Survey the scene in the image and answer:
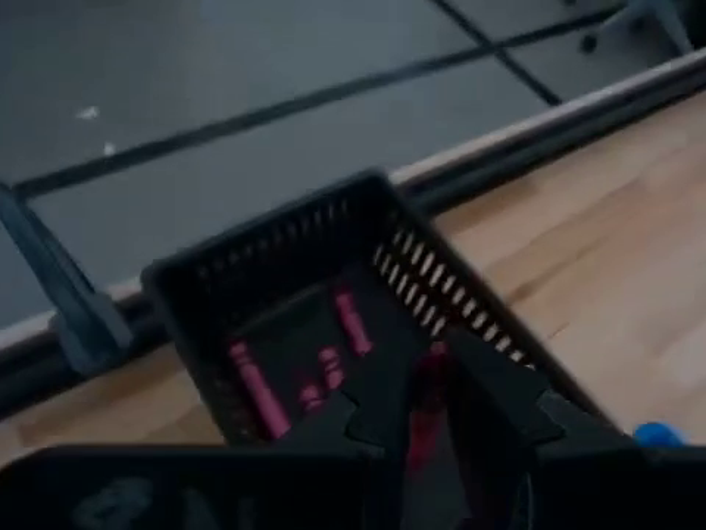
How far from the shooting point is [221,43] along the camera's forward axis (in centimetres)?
173.3

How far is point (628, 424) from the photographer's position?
216 mm

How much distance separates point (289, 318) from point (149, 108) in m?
1.507

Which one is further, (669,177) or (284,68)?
(284,68)

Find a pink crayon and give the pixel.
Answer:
(428, 417)

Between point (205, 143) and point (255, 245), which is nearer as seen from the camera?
point (255, 245)

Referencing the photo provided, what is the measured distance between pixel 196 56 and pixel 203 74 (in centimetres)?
10.4

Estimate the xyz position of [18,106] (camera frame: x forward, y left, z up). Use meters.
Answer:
(1.477, 0.981, 0.465)

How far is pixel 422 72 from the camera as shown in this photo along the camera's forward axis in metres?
1.755

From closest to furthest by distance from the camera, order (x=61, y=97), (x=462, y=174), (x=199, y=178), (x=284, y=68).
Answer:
1. (x=462, y=174)
2. (x=199, y=178)
3. (x=61, y=97)
4. (x=284, y=68)

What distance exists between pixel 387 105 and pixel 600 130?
1.381 m

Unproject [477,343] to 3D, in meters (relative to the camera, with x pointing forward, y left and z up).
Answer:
(0.092, -0.024, -0.015)

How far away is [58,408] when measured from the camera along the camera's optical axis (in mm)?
206

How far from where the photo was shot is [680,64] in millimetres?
371

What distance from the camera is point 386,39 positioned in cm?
185.3

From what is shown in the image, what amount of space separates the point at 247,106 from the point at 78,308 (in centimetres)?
148.2

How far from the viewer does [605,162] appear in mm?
318

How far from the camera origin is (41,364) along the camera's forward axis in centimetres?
20.2
